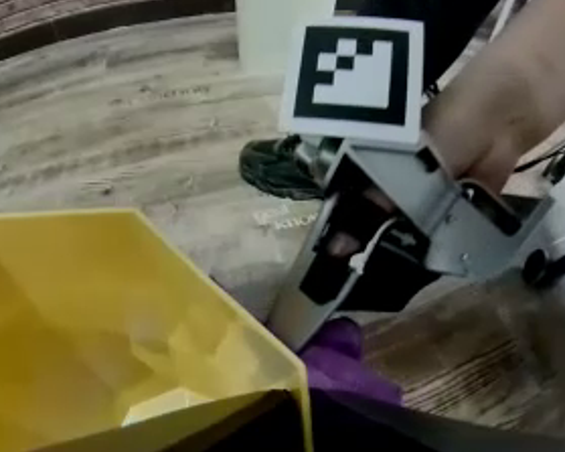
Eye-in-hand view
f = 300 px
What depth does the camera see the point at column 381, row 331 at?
around 392 mm

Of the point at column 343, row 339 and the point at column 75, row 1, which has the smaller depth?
the point at column 343, row 339

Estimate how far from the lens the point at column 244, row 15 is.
around 721 mm

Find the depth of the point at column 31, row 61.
around 929 mm

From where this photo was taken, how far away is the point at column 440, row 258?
around 152 mm

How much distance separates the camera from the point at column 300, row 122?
around 137 mm

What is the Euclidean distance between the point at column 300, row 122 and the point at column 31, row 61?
around 1399 mm

